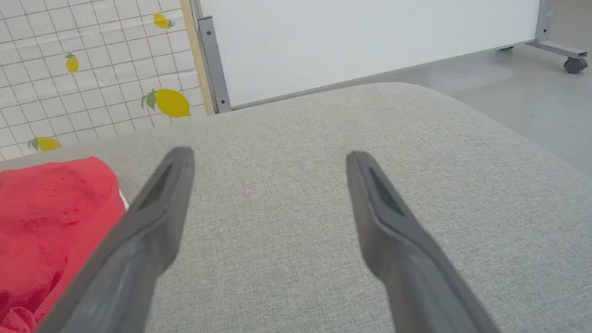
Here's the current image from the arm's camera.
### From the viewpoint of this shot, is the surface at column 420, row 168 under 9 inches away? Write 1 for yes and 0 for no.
0

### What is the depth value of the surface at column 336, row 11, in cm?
About 110.1 centimetres.

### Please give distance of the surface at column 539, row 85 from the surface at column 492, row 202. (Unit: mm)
I'd say 1203 millimetres.

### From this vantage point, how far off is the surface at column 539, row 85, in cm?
Estimated at 129.7 centimetres.

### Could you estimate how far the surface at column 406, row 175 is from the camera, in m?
0.351 metres or so.

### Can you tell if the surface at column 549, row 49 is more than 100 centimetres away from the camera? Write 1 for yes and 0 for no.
1

